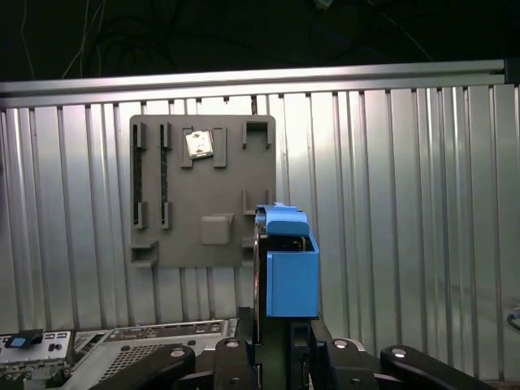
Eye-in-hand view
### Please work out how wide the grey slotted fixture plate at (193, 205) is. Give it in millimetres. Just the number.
198

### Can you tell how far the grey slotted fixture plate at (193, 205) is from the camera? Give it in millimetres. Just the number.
458

